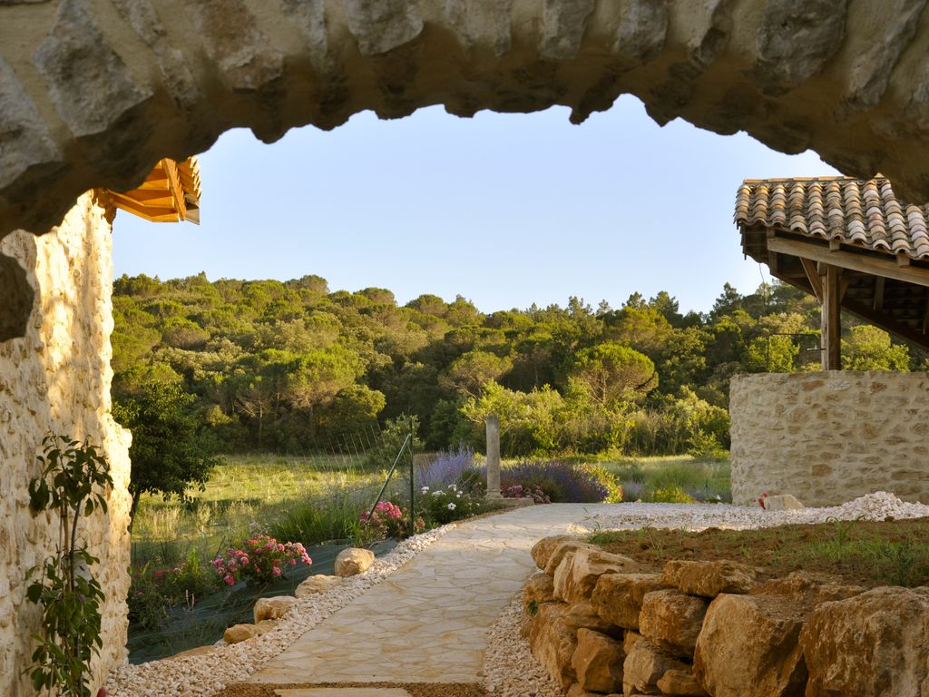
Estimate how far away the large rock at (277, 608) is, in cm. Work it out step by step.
Endpoints: (253, 611), (295, 603)
Real size ≈ 31.1 cm
Size in the image = sqrt((295 - 253)^2 + (611 - 603)^2) = 43 px
Focal length ≈ 890 px
Distance from the camera = focal length * real size / size in the image = 890 * 31.1 / 43 = 643.7 cm
